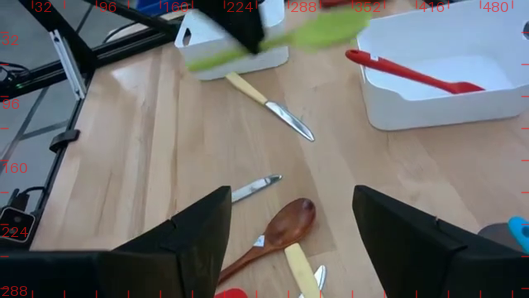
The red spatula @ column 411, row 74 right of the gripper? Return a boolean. True
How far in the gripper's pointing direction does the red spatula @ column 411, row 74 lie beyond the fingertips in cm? 22.6 cm
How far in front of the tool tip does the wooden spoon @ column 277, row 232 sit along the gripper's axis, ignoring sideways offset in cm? 15.3 cm
